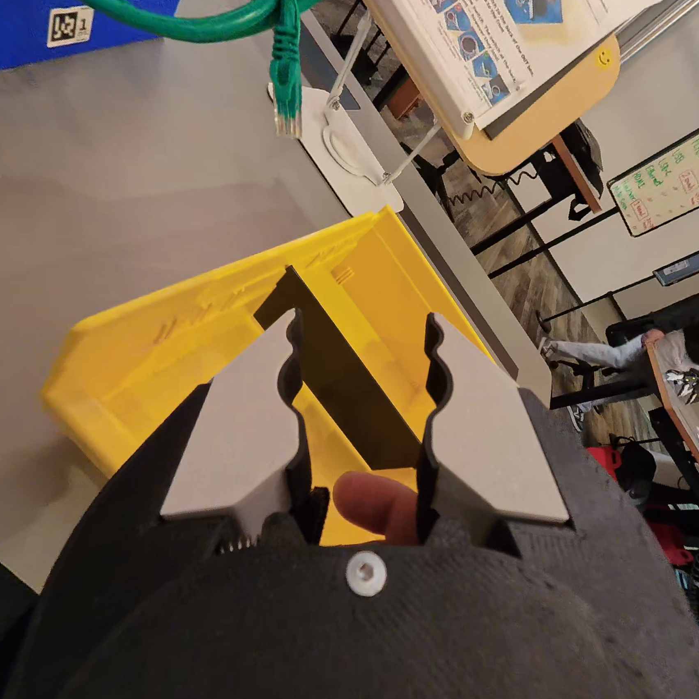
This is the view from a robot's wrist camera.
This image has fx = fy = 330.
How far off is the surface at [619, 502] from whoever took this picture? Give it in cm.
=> It's about 6.2 cm away.
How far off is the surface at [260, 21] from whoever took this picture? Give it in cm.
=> It's about 15.2 cm away.
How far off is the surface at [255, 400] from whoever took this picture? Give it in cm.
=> It's about 8.7 cm away.
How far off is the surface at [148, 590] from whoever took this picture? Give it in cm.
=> It's about 5.3 cm away.
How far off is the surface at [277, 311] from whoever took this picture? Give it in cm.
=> It's about 27.5 cm away.
